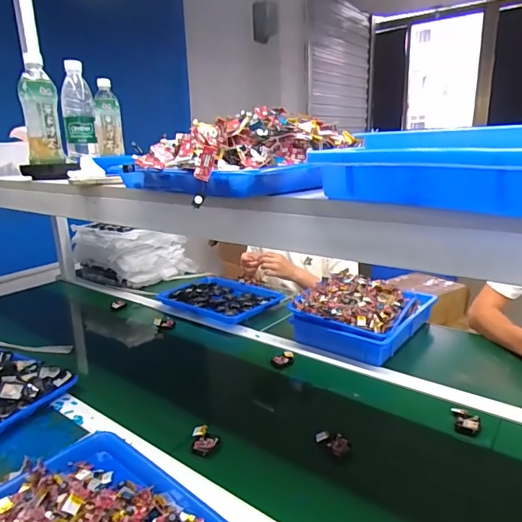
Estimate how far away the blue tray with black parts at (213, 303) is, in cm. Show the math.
Endpoints: (157, 298), (284, 296)
Real span ≈ 38.9 cm
Apparent span = √((284 - 157)² + (298 - 296)²) = 127 px
Focal length ≈ 420 px
Distance = focal length × real span / apparent span = 420 × 38.9 / 127 = 128.6 cm
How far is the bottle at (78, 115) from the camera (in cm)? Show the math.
Endpoints: (73, 59), (82, 156)
Real span ≈ 20.3 cm
Apparent span = √((82 - 73)² + (156 - 59)²) = 97 px
Distance = focal length × real span / apparent span = 420 × 20.3 / 97 = 87.9 cm
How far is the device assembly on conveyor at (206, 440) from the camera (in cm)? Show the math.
Endpoints: (205, 425), (205, 457)
Real span ≈ 5.3 cm
Apparent span = 457 - 425 = 32 px
Distance = focal length × real span / apparent span = 420 × 5.3 / 32 = 69.6 cm
